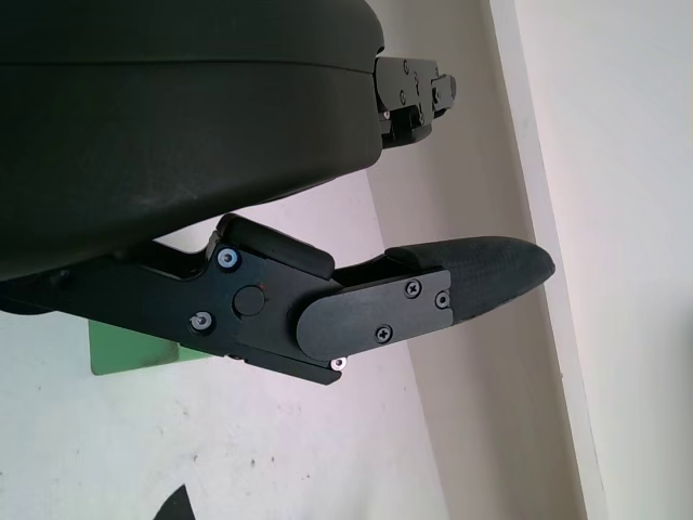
Operator: I need to know which is nearer the camera, the spot at (540, 361) or the spot at (648, 74).
Robot: the spot at (648, 74)
Operator: Taking 100 cm as the threshold, is the spot at (626, 352) beyond it from the camera? (yes/no)
Robot: no
Operator: What's the camera depth reading for the spot at (644, 132)? No need to be exact.
Robot: 53 cm
Operator: Compute the depth of the spot at (557, 412) in camera coordinates. No need to be exact.
Robot: 63 cm
Operator: Ranking the spot at (462, 338) and the spot at (323, 235) by distance from the camera, which comes out farther?
Robot: the spot at (462, 338)
